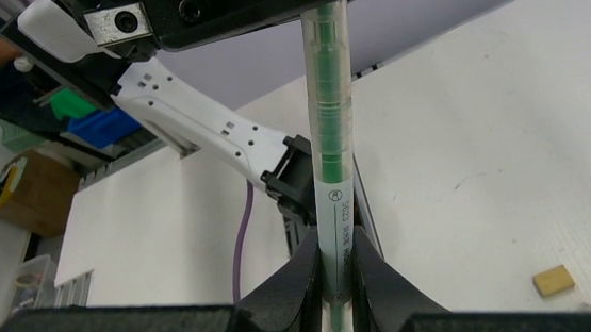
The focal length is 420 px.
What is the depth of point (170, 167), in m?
0.768
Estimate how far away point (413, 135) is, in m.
0.588
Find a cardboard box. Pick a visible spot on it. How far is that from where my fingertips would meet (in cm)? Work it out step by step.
Where the fingertips would meet: at (337, 227), depth ≈ 14.9 cm
Cardboard box: at (33, 192), depth ≈ 203.7 cm
Forward = object depth − fingertip depth = 203.7 − 14.9 = 188.8 cm
Right of the fingertips ≈ -151.5 cm
Down from the fingertips ≈ 5.8 cm
Total distance = √(forward² + right² + down²) = √(188.8² + (-151.5)² + 5.8²) = 242.1 cm
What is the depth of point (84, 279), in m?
0.716
